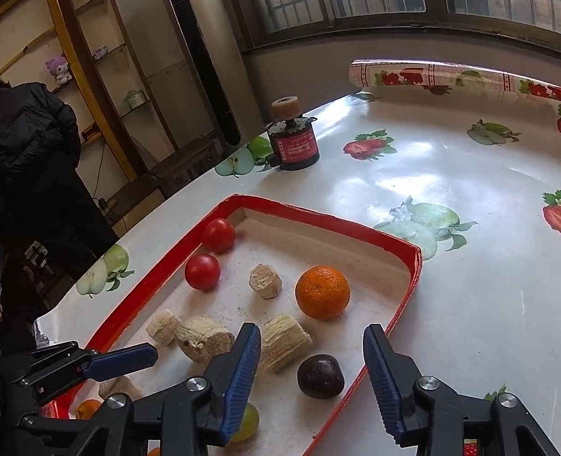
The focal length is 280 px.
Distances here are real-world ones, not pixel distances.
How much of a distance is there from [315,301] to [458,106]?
441mm

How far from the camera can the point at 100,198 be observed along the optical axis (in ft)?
5.790

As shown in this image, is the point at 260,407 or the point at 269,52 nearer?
the point at 260,407

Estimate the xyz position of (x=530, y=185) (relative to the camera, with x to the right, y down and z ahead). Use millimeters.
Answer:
(274, -58, 216)

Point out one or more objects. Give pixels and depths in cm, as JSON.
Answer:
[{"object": "plum", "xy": [320, 375], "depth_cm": 14.0}]

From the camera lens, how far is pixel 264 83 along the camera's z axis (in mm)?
1893

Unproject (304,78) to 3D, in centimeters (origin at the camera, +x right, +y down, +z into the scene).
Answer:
(13.0, -96.1, 161.4)

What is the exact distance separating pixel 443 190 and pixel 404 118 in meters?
0.209

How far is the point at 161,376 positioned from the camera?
190 mm

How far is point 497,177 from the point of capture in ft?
0.788

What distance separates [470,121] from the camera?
1.154ft

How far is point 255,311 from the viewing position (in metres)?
0.211

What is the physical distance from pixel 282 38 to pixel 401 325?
2034 mm

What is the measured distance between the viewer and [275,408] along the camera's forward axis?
0.490 feet

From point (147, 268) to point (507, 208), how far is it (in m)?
0.398

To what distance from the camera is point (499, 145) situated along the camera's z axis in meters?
0.284

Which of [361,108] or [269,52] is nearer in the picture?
[361,108]

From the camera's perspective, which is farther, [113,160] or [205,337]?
[113,160]
